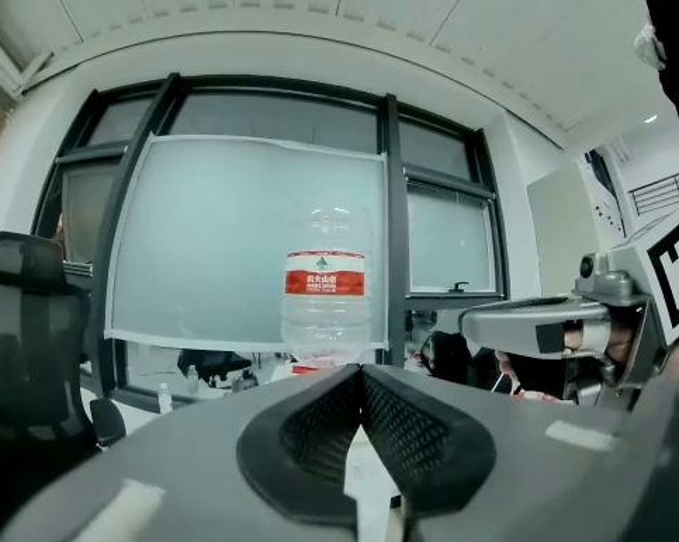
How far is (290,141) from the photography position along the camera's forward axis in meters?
1.17

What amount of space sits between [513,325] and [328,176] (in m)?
1.24

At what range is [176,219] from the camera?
0.99 m

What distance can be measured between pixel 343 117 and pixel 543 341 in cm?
170.5

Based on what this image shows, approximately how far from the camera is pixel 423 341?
1.25 m

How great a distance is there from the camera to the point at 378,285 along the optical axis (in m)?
1.18

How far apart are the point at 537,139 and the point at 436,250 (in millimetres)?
1645

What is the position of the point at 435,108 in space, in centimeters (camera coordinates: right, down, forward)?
(74.3, -130.3, 134.4)

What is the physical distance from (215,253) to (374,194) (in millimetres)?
953

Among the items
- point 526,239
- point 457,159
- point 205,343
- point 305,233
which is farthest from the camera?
point 457,159

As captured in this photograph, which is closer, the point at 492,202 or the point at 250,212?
the point at 250,212

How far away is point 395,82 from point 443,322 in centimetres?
171.8

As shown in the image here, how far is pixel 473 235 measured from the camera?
4.459ft

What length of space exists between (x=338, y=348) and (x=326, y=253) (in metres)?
0.22

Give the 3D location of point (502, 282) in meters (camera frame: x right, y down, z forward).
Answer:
(1.166, 0.092, 1.282)

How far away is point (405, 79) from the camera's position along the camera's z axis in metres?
1.14

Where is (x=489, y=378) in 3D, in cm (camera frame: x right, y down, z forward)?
(85.7, 63.3, 98.6)

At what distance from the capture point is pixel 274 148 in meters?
1.15

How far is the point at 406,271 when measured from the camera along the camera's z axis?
113.4 centimetres

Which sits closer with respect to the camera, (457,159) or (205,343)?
(205,343)

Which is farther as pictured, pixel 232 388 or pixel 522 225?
pixel 522 225

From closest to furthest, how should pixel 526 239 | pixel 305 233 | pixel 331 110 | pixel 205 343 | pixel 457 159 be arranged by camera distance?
pixel 305 233
pixel 205 343
pixel 526 239
pixel 331 110
pixel 457 159

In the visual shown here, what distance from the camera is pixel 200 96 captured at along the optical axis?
1145 millimetres
